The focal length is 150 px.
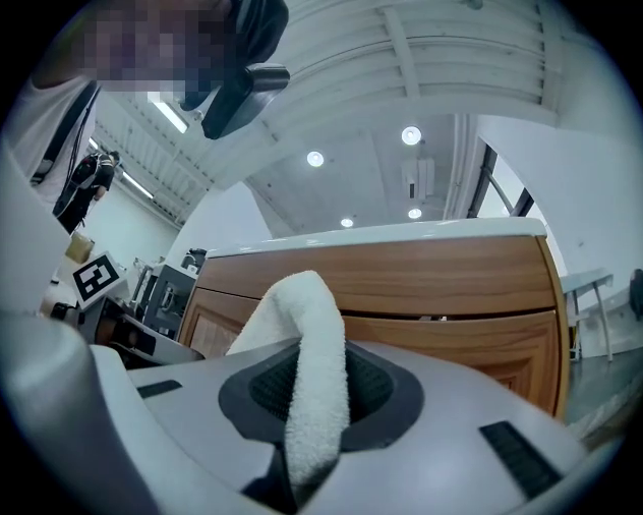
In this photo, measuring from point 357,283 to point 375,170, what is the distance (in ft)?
16.994

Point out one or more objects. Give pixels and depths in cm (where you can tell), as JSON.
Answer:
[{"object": "round ceiling lights", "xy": [410, 133], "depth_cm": 316.5}, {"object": "cloth", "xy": [311, 343]}, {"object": "cabinet", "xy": [402, 273], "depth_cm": 13.2}]

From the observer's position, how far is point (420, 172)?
13.418ft

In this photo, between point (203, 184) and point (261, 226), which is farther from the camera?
point (261, 226)

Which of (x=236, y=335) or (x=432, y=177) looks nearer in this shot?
(x=236, y=335)

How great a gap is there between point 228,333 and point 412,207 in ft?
21.597

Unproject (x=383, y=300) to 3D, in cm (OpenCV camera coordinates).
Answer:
(5.5, 3.9, 12.9)

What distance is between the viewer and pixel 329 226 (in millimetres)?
6962

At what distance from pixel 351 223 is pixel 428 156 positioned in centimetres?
388.4

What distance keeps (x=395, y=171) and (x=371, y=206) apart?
1.560 metres

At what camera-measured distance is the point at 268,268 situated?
216 mm

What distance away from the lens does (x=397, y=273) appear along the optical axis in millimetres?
135

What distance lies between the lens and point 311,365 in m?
0.080

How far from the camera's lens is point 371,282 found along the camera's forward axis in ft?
0.464

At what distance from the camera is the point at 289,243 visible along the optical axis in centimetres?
22.0

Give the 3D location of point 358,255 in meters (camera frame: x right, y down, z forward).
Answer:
(0.040, -0.002, 0.161)

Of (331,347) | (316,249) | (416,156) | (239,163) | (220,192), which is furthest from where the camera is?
(416,156)

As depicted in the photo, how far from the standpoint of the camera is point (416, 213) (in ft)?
17.914
